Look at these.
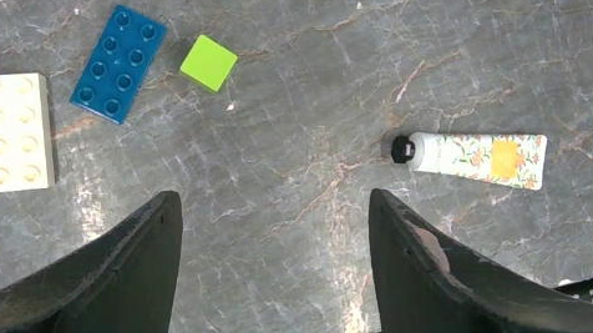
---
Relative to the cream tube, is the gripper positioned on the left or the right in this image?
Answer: Left.
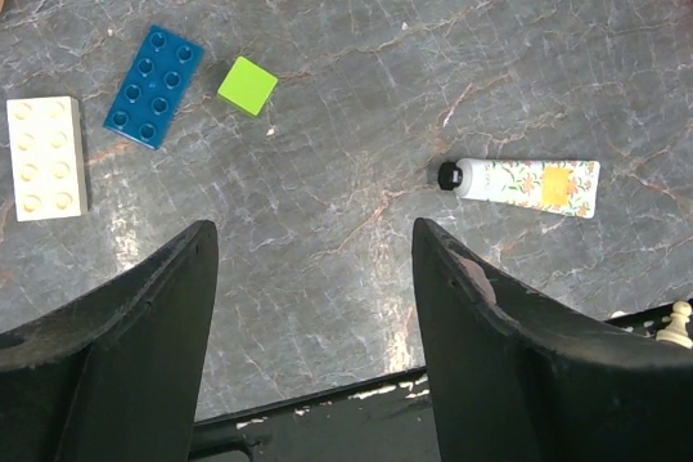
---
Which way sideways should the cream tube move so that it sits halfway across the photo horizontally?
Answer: Left.
